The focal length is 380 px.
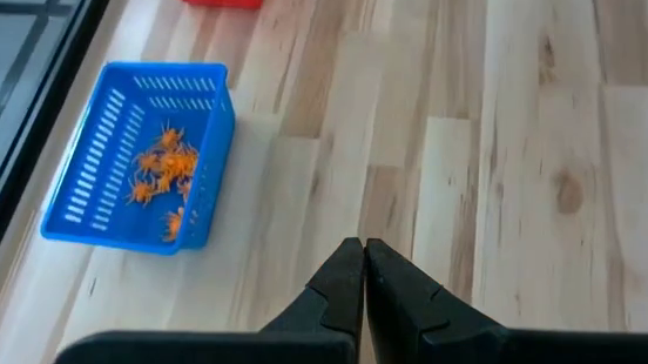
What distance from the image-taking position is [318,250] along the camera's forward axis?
29.7cm

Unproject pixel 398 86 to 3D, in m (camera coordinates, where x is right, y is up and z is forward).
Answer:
(0.066, 0.085, 0.338)

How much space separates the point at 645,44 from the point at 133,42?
1.588ft

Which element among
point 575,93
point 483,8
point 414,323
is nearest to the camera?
point 414,323

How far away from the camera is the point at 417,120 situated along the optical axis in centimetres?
32.3

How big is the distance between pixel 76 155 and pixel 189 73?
109 mm

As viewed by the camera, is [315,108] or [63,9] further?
[63,9]

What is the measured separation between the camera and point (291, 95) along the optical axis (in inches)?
13.90

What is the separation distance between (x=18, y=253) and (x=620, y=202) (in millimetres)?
498

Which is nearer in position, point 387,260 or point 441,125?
point 387,260

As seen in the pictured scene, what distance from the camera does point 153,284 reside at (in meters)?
0.309

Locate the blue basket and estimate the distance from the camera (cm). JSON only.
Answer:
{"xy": [82, 164], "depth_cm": 30.6}

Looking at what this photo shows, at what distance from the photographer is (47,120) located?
38.3 cm

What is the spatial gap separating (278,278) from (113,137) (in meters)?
0.190

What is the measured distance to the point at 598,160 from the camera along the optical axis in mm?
285

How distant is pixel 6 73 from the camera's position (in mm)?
1665

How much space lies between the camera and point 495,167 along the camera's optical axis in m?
0.297

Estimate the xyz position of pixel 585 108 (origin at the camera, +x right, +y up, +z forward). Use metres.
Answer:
(0.211, 0.059, 0.302)
